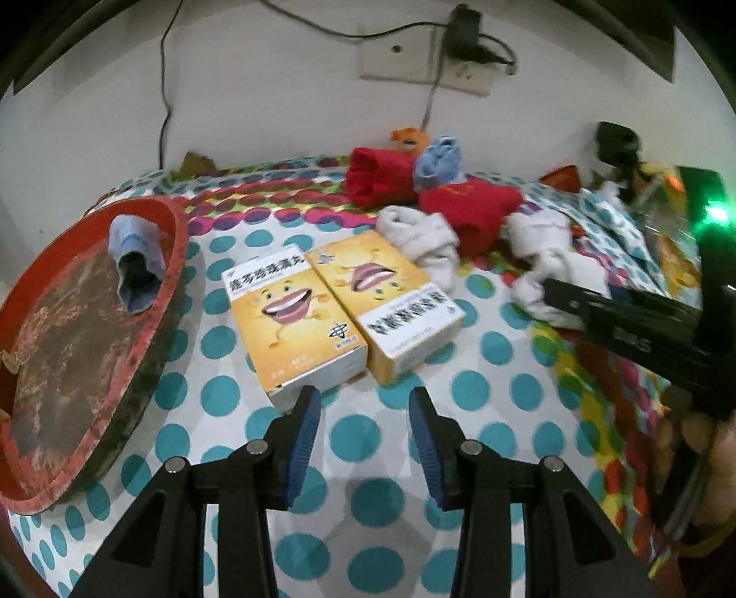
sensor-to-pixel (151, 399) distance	12.7 centimetres
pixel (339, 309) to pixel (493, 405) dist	9.9 centimetres
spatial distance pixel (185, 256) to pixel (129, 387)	8.9 centimetres
